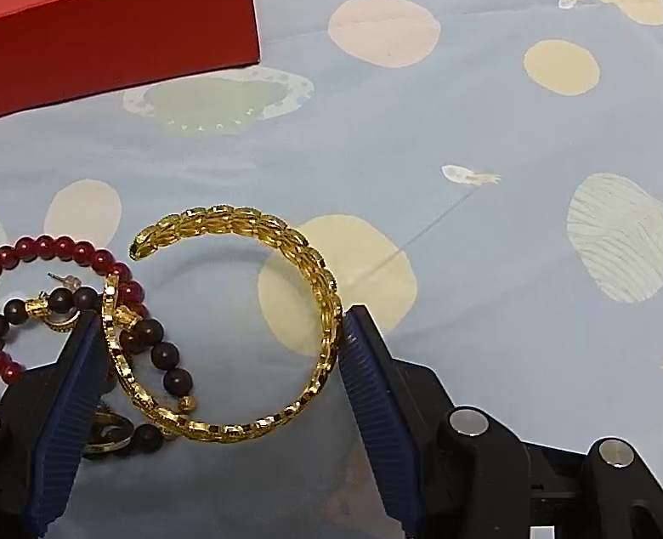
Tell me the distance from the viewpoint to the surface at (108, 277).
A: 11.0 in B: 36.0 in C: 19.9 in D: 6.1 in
D
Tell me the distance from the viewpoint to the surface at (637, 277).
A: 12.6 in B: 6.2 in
B
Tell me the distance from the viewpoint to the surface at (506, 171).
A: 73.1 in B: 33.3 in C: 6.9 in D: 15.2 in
C
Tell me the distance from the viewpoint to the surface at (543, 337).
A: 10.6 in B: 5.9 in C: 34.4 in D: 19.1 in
B
